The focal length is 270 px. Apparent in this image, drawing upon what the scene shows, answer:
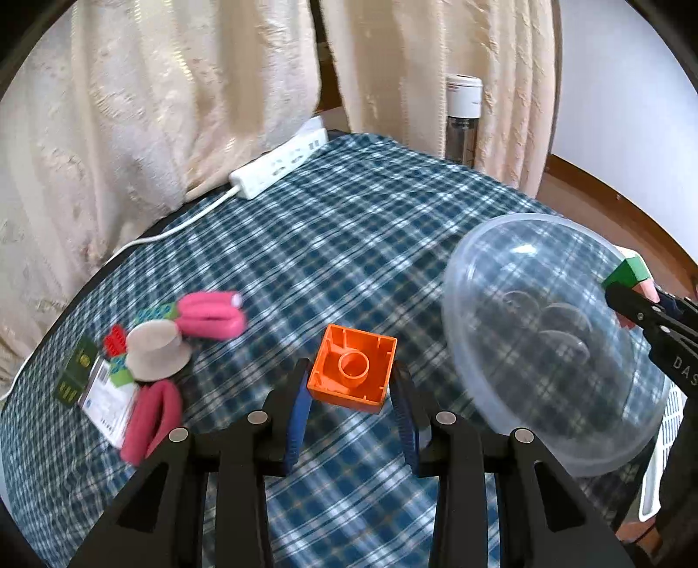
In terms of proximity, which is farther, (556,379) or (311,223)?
(311,223)

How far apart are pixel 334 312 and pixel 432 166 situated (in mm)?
260

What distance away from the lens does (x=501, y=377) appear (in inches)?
6.16

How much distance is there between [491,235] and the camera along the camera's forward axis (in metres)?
0.203

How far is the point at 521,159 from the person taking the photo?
89.4 centimetres

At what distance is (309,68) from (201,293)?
0.343 meters

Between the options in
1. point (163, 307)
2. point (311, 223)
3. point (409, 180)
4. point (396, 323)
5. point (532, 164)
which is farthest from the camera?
point (532, 164)

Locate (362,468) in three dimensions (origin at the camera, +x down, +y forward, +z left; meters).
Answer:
(0.101, 0.136, -0.007)

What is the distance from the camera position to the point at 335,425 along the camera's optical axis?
0.512 ft

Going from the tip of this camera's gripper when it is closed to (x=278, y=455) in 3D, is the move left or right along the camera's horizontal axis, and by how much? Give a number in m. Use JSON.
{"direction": "left", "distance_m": 0.019}

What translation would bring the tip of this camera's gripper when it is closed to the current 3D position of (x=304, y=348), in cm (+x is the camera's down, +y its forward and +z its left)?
(0.2, 6.2, 3.3)

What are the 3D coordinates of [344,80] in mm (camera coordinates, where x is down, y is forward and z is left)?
(-408, 387, 10)

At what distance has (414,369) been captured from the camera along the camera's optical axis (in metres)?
0.171

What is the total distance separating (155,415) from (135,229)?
1.152 feet

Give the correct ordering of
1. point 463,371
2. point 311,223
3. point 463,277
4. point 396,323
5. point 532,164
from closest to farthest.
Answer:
point 463,371, point 463,277, point 396,323, point 311,223, point 532,164

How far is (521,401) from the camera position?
0.468 ft

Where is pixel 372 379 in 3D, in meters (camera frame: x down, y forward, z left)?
(0.033, 0.106, -0.009)

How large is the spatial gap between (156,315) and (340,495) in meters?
0.230

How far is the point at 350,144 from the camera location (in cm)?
41.3

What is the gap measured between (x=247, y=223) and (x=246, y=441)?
0.297 m

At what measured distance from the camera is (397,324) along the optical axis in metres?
0.194

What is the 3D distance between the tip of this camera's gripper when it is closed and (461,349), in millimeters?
64

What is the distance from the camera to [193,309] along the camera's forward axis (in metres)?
0.209

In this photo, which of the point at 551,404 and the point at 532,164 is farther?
the point at 532,164

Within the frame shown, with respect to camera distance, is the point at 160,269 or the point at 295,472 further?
the point at 160,269

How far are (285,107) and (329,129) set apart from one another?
23.4 centimetres

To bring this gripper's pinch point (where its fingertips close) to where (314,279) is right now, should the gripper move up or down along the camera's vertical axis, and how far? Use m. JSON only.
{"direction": "up", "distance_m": 0.050}
